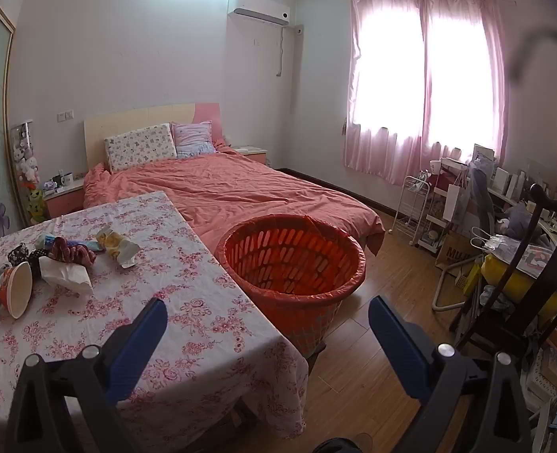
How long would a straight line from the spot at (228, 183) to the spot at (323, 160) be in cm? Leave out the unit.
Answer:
180
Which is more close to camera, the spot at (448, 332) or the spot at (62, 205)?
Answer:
spot at (448, 332)
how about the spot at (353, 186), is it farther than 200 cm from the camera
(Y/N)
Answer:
Y
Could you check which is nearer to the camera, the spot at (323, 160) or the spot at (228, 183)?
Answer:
spot at (228, 183)
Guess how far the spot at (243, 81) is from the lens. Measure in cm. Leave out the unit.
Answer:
264
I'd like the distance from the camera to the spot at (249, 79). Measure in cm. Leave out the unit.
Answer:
267
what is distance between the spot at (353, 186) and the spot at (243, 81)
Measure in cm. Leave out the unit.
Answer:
188
